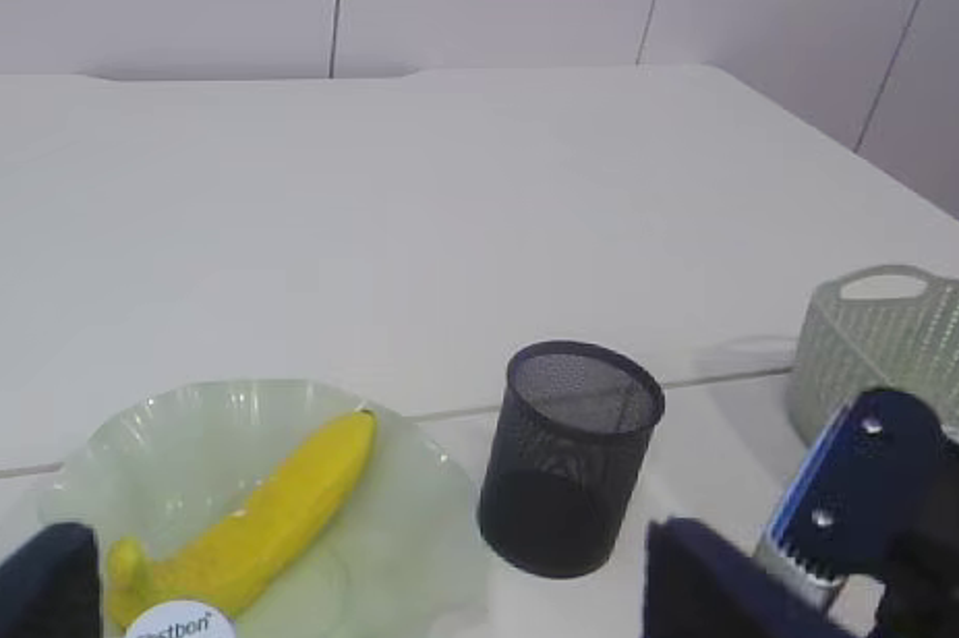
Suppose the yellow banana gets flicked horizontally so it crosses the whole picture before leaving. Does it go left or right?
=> right
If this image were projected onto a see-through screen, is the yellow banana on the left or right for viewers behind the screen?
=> right
